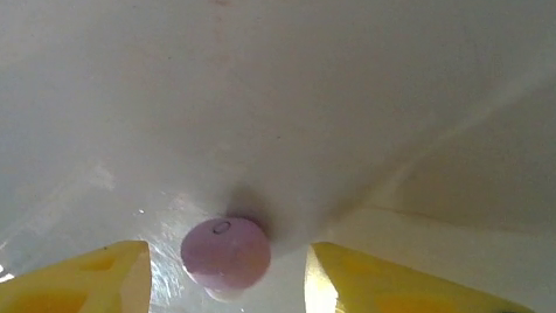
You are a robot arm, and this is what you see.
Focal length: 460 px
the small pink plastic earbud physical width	0.7in.
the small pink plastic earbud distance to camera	3.7in.
